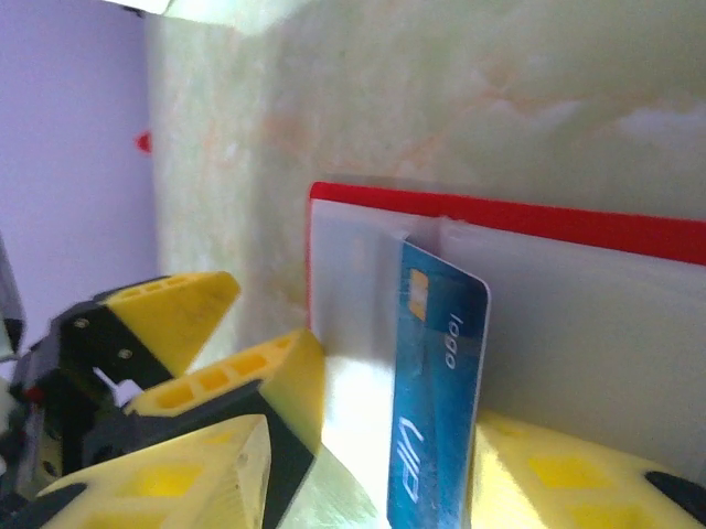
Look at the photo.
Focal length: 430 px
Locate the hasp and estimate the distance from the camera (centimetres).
I'd need a view that shows the hasp, and this one doesn't.
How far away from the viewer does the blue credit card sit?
Approximately 9.8 cm.
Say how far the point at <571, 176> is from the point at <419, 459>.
Approximately 7.4 cm.
